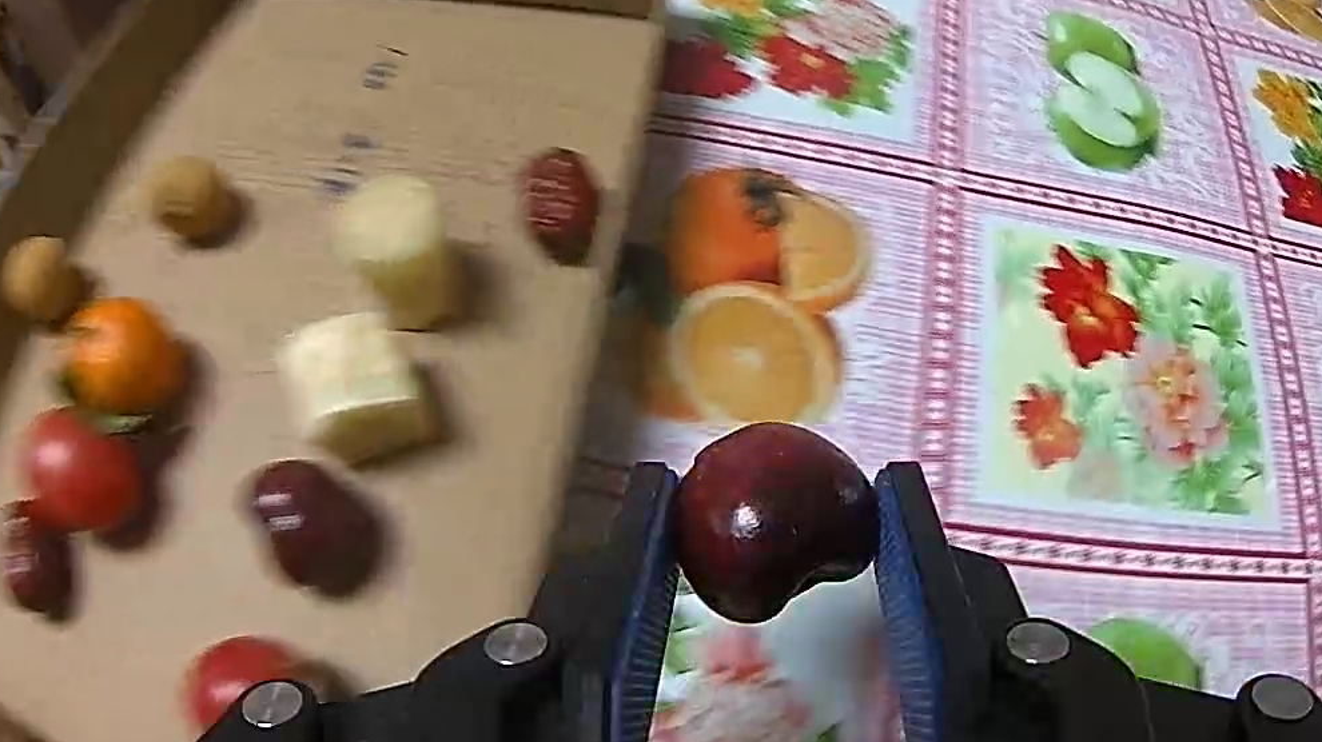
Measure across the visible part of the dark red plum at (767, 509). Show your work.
True size ≈ 2.5 cm
Endpoints: (729, 433), (808, 590)
Size in pixels = sqrt((808 - 729)^2 + (590 - 433)^2) = 176 px
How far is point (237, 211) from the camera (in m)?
0.224
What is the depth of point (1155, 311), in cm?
24.3
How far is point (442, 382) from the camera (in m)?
0.202
